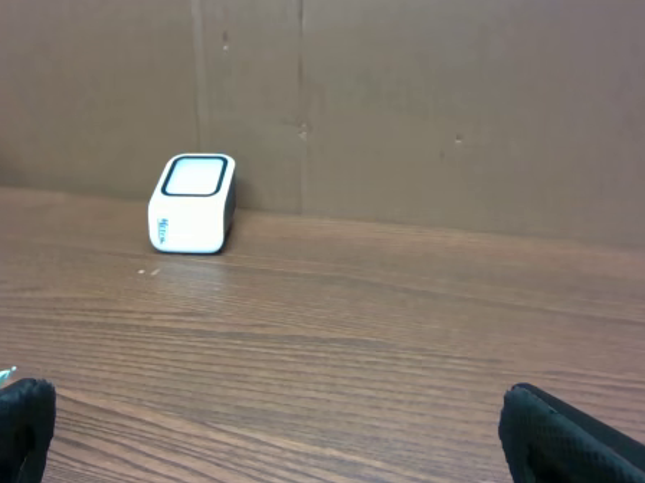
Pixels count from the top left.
Prompt: Along the viewing direction, how far away is point <448, 22>?
Response: It's 20.1 inches away.

Prompt: distance camera point <507, 253>
Response: Close to 22.1 inches.

Prompt: Need the closer of point <268, 286> and point <340, 362> to the camera.
Response: It looks like point <340, 362> is nearer.

Prompt: closer to camera: point <205, 367> or point <546, 112>?
Response: Point <205, 367>, by the look of it.

Prompt: From this vantage point, how far off is point <127, 387>?
Response: Around 13.6 inches.

